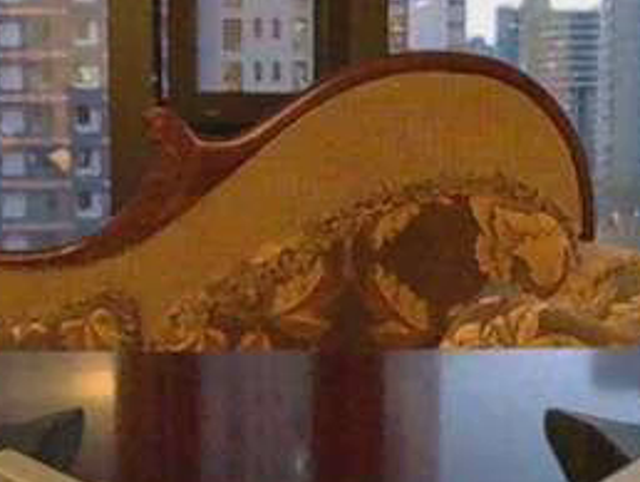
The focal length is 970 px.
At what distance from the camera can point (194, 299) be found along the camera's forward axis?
1465mm

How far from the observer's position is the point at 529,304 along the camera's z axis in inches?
45.22

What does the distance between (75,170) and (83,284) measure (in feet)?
2.580

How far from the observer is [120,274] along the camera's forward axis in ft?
5.301

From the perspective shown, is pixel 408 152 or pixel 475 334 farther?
pixel 408 152

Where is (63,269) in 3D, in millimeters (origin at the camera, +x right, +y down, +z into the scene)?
(-432, 47, 1620)

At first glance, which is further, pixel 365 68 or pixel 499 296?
pixel 365 68

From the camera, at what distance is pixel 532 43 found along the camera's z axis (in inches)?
93.13

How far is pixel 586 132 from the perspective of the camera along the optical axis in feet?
7.864

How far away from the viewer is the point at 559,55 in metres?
2.376

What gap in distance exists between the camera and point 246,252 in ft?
5.273

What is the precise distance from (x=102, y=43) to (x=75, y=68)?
0.088 metres

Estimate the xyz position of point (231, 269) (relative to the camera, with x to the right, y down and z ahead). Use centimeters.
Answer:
(-13.6, 4.2, 149.9)

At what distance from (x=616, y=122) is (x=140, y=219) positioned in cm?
130.8

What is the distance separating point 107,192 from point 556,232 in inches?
48.24

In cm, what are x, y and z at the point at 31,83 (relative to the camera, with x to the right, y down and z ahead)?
(-68.8, -37.8, 227.0)

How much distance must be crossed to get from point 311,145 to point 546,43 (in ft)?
3.212

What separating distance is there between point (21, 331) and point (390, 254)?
0.577 metres

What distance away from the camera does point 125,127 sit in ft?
7.524

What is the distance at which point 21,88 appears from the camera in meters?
2.269
